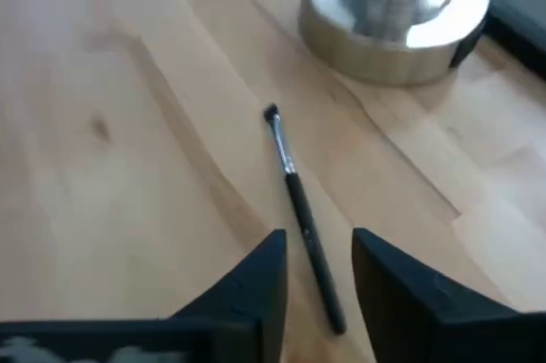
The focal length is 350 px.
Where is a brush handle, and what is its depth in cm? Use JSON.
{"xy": [300, 204], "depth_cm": 18.2}
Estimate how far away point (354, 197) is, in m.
0.191
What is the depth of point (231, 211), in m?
0.183
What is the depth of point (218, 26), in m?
0.253
